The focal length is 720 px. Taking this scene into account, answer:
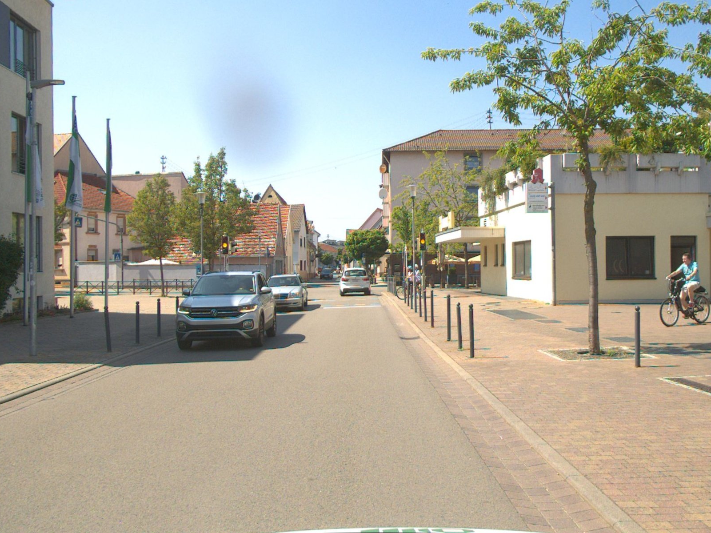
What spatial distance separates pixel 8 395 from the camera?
956 centimetres

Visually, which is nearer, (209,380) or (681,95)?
(209,380)

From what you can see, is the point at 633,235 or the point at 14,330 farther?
the point at 633,235

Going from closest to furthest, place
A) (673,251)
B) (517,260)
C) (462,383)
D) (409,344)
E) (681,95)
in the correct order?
(462,383) → (681,95) → (409,344) → (673,251) → (517,260)

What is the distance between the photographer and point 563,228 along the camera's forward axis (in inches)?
1033

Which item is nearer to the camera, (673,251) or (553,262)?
(553,262)

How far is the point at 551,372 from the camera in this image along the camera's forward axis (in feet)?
34.6

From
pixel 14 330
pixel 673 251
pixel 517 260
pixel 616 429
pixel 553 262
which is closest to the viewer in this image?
pixel 616 429

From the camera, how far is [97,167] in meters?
79.3

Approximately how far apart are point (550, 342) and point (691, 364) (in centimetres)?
420

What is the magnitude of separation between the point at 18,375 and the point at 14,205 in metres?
14.9

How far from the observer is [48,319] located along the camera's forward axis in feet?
77.2

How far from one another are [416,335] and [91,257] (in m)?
61.0

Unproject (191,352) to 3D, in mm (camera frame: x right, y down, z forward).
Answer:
(-3310, 1661, 14628)

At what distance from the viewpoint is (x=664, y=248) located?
26437 mm

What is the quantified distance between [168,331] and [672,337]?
503 inches

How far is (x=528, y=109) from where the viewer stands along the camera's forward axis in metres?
12.9

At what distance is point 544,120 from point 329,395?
616cm

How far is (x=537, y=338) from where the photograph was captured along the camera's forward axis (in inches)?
617

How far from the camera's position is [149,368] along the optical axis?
40.1ft

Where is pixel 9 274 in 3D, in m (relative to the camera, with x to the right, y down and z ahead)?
(-9.65, 0.21, 20.33)

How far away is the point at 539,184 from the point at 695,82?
47.8 ft

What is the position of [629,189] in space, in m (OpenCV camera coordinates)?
(10.15, -2.72, 26.31)
